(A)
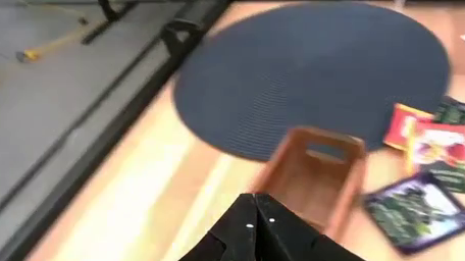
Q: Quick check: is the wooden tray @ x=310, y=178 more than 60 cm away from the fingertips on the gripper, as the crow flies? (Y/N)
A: N.
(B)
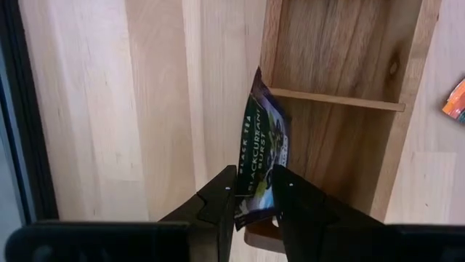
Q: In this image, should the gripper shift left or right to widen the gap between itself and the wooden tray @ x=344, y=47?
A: left
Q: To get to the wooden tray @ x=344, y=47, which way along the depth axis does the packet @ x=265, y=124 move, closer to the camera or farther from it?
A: farther
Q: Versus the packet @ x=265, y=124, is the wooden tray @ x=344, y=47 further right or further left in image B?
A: right
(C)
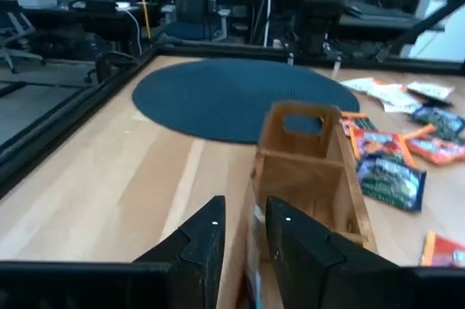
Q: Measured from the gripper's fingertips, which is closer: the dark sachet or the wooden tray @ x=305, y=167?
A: wooden tray
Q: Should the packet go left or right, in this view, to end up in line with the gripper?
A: left
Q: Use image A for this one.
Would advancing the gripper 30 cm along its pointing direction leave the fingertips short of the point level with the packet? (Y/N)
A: N.
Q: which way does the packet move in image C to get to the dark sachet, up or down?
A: up
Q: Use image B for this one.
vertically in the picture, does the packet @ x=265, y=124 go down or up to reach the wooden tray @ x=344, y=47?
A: up
